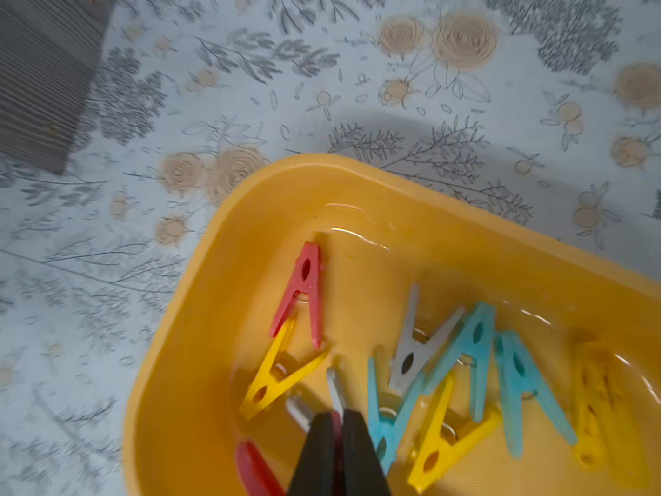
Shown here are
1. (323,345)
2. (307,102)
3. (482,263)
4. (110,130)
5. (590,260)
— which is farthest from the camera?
(110,130)

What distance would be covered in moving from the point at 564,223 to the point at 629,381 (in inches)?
3.24

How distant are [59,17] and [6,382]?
236 millimetres

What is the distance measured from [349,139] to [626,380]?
0.198 m

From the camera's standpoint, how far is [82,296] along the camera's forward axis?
0.220 m

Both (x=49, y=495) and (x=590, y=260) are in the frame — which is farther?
(x=49, y=495)

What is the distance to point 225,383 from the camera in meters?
0.185

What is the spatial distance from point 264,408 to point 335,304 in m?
0.067

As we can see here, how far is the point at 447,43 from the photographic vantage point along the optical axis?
0.679 feet

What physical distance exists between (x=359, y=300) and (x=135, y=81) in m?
0.227

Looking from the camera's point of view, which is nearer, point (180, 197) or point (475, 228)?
point (475, 228)

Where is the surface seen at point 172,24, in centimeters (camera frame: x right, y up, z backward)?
(-12.0, 15.9, -24.3)

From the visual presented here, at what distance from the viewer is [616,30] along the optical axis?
0.627ft

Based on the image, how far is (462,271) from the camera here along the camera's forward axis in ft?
0.571

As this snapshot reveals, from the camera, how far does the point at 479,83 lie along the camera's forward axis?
0.199 metres

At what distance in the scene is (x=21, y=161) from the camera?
214 millimetres

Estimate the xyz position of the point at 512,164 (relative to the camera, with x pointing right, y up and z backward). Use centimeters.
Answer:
(11.1, 4.7, -18.7)

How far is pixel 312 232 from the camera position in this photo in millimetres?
193

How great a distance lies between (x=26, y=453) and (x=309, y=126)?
10.79 inches

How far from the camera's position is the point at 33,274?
0.749 feet

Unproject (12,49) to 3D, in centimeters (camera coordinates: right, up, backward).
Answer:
(-19.6, 11.4, -19.8)

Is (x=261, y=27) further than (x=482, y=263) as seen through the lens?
Yes

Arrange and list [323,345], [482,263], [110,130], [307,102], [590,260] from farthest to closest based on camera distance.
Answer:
[110,130] > [307,102] > [323,345] > [482,263] > [590,260]
